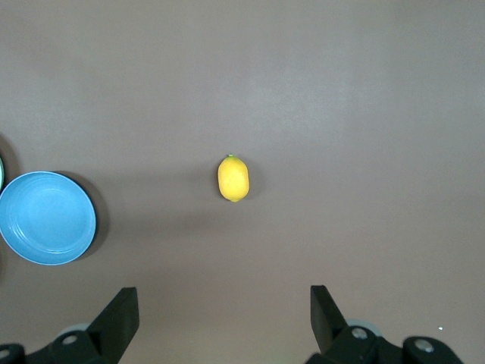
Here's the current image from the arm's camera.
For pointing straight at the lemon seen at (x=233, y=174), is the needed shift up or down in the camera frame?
Up.
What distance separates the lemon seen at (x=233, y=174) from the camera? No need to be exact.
55 centimeters.
